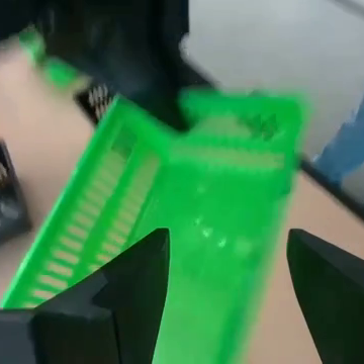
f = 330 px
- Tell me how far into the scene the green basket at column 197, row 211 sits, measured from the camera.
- Maybe 19.9 cm.
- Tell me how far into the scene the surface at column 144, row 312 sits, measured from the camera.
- Maybe 7.5 cm.
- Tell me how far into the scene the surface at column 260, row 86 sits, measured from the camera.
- Maybe 166.7 cm.
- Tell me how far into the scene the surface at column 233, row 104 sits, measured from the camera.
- Maybe 16.3 cm.
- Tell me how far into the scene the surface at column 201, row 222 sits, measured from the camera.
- Maybe 19.6 cm.
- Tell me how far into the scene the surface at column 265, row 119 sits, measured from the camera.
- Maybe 15.9 cm.
